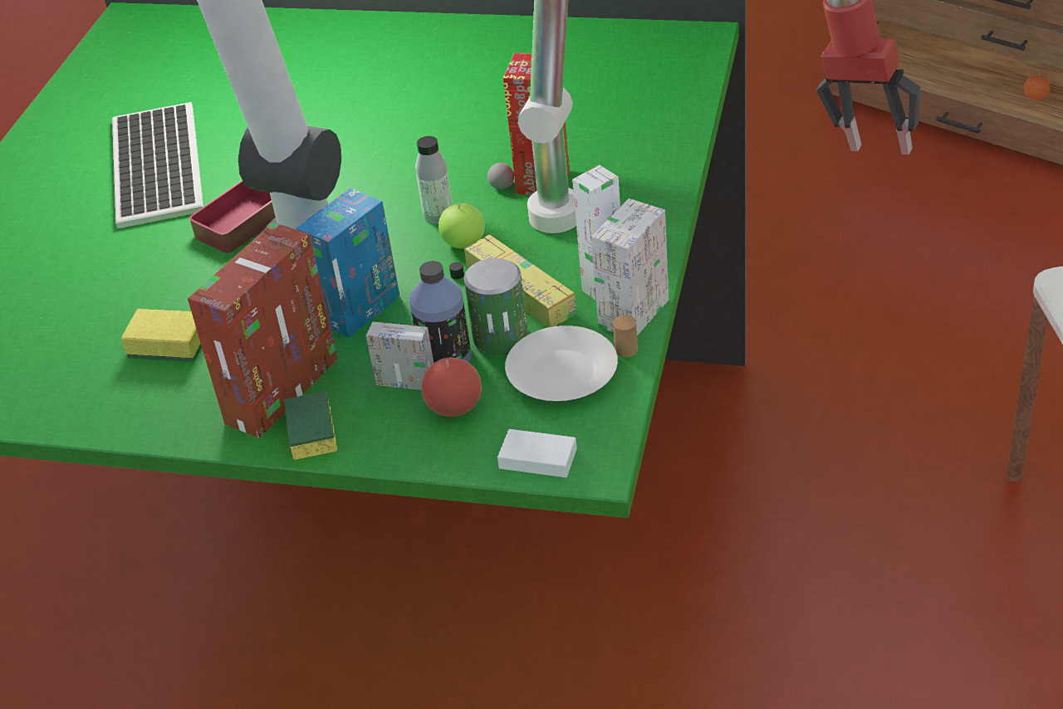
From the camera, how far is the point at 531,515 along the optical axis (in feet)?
9.694

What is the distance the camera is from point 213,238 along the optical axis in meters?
2.338

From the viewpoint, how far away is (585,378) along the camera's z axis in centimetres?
206.5

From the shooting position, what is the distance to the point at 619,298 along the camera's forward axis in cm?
208.5

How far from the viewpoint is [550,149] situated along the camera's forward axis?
2226 millimetres

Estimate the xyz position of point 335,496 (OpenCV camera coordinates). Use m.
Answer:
(-0.370, 0.268, 3.036)

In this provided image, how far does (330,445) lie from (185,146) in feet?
2.464

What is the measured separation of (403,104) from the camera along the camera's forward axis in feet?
8.534

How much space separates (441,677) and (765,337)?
1023mm

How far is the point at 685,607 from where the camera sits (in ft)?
9.067

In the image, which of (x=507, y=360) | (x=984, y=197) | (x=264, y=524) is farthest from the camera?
(x=984, y=197)

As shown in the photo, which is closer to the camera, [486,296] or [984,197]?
[486,296]

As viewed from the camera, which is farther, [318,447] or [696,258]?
[696,258]

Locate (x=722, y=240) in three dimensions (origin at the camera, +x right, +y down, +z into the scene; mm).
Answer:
(358, -213, 3011)

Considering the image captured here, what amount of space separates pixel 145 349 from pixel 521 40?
91.3 cm

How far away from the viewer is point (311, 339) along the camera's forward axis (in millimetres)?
2075

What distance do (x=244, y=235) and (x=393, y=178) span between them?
24.8 centimetres
